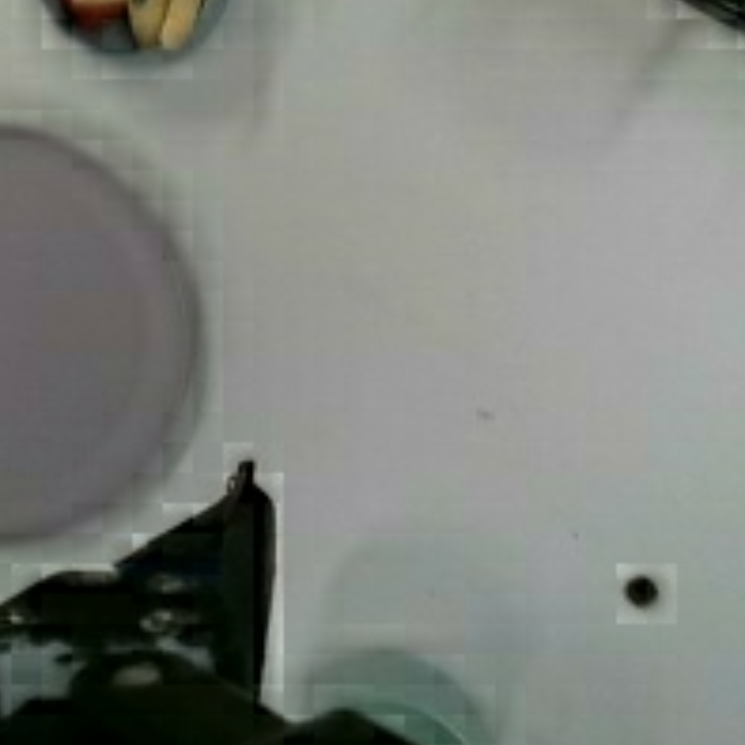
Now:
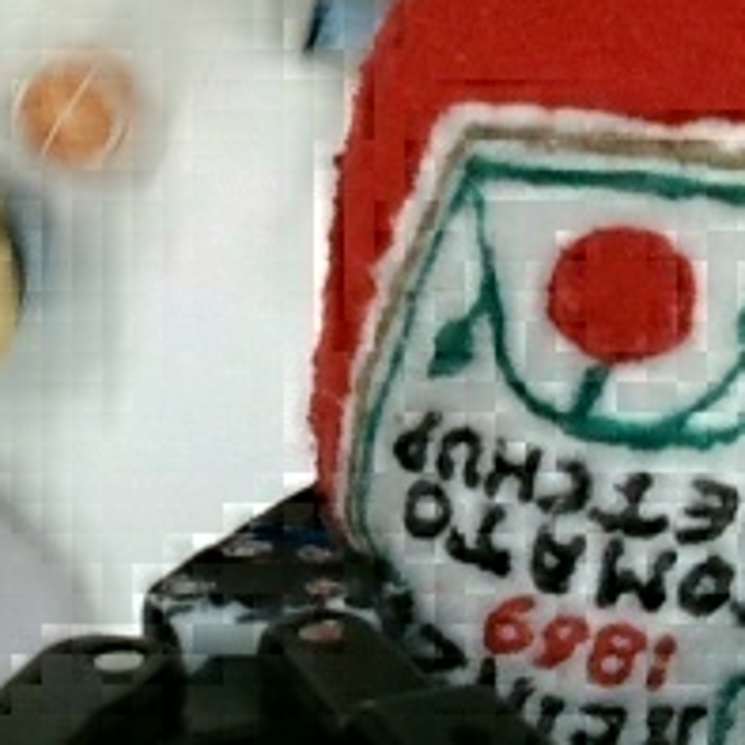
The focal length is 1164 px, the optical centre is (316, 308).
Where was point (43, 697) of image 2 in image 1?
on the gripper
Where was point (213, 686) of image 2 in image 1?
on the gripper
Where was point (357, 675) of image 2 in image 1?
on the gripper
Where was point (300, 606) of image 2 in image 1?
on the gripper
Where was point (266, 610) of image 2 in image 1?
on the gripper
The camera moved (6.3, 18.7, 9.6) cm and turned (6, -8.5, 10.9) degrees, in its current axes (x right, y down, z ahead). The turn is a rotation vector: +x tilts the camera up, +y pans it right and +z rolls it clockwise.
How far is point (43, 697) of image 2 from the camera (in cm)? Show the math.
In image 1: it moves with the camera, so can't triangulate
Depth: about 9.8 cm
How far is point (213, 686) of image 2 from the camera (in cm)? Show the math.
In image 1: it moves with the camera, so can't triangulate
Depth: about 10.9 cm
